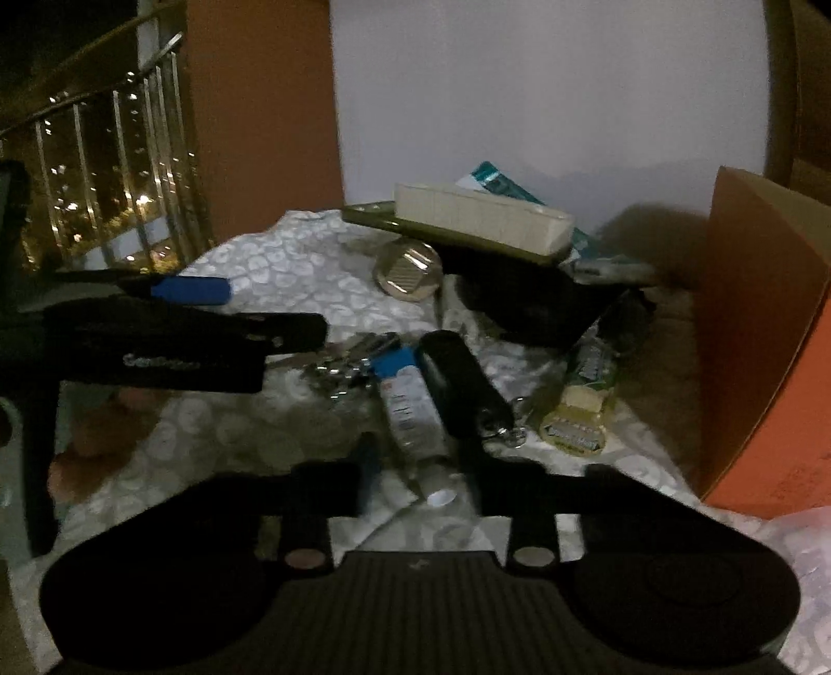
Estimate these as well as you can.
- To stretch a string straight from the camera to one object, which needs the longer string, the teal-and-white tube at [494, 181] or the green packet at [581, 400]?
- the teal-and-white tube
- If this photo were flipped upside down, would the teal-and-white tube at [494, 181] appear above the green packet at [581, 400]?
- no
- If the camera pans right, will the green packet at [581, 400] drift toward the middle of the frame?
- yes
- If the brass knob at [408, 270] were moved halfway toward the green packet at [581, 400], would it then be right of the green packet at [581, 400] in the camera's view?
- no
